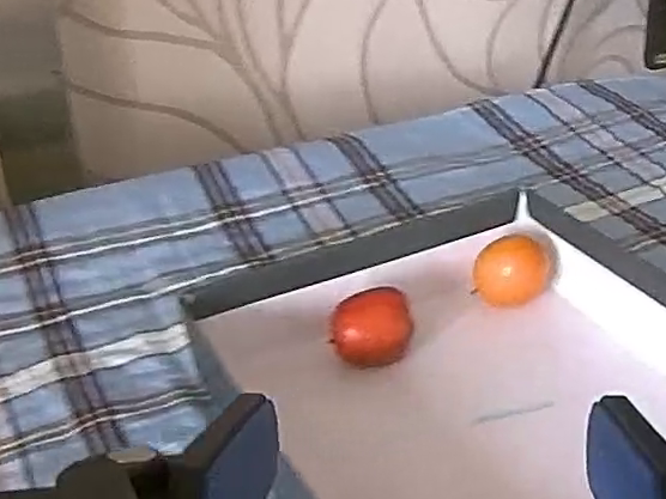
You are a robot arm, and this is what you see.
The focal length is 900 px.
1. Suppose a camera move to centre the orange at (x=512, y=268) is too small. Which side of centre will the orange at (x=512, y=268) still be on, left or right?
Right.
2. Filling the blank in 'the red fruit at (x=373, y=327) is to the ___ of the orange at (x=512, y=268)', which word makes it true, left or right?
Left.
